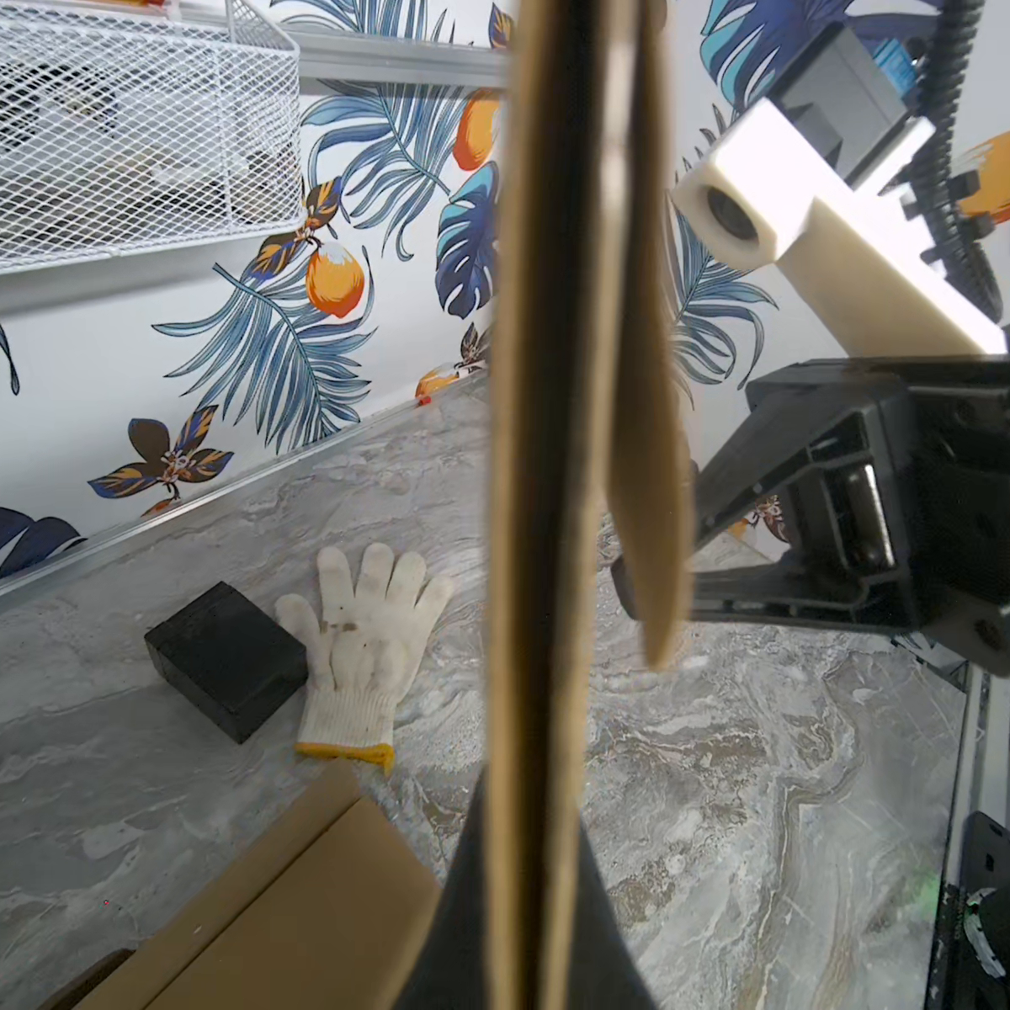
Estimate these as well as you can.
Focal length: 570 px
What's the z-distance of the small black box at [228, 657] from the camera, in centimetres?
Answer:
The small black box at [228, 657] has a depth from the camera of 43.9 centimetres.
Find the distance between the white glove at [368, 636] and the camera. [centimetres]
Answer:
Along the camera's viewing axis, the white glove at [368, 636] is 51.9 centimetres out.
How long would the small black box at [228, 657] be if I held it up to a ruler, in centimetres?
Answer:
The real-world length of the small black box at [228, 657] comes to approximately 10.9 centimetres.
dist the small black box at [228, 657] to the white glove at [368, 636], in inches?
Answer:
Between the small black box at [228, 657] and the white glove at [368, 636], the distance is 4.6 inches.
